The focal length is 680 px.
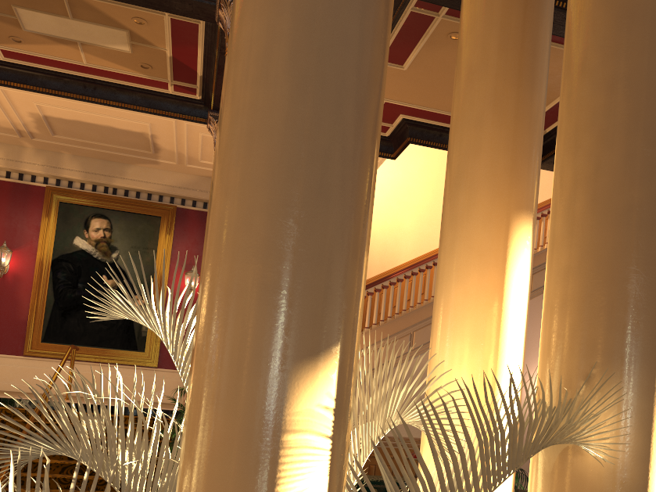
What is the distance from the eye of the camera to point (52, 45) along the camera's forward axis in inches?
387

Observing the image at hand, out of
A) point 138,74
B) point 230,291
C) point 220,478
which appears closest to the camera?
point 220,478

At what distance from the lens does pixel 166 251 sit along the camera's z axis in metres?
14.9

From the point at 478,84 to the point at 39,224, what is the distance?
1360 cm

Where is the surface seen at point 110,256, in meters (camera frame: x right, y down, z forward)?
(-4.46, 0.28, 14.67)

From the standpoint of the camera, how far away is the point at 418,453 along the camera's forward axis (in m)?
1.60

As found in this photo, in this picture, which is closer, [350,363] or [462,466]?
[350,363]

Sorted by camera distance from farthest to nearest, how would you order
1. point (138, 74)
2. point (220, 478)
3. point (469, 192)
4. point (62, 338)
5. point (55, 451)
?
point (62, 338), point (138, 74), point (469, 192), point (55, 451), point (220, 478)

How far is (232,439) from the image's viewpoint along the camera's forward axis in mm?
1269

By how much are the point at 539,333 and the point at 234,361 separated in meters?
16.3

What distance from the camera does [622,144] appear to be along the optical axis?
62.2 inches

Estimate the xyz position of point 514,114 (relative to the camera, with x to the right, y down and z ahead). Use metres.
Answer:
(0.65, -0.46, 2.45)

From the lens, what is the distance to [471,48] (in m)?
2.58

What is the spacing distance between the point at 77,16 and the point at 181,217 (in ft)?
21.3

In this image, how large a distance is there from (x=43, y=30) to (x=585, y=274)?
9345 mm

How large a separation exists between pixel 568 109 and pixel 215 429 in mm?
1148

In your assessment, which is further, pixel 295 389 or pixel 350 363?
pixel 350 363

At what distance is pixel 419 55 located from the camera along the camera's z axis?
8819mm

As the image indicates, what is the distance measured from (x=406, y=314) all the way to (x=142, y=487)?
10391mm

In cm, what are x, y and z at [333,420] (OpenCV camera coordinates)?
(1, 35, 133)

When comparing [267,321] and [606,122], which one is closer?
[267,321]

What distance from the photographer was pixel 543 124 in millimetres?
2533

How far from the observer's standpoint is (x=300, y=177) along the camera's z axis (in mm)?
1374
